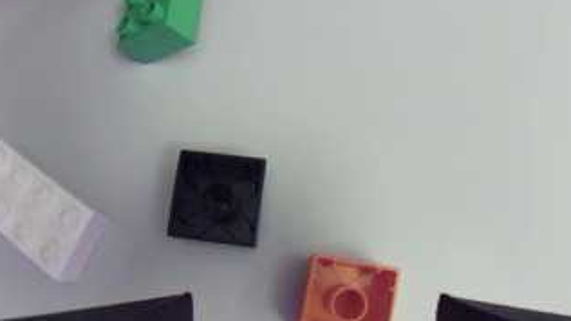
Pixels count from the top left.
The surface at (x=353, y=217) vs the loose small orange brick at (x=351, y=302), which is nearer the lens?
=> the loose small orange brick at (x=351, y=302)
Which is farther out, the black brick at (x=217, y=197) or the surface at (x=456, y=118)?
=> the surface at (x=456, y=118)
What's the distance from my viewpoint to the surface at (x=331, y=40) (millimeters)?
=> ~187 millimeters
I'm checking: the surface at (x=138, y=269) further than 300 millimeters from the camera? Yes or no?
=> no
Tell me how far into the scene the surface at (x=38, y=18) sits, measured from the camera. [millimeters]
=> ~189 millimeters
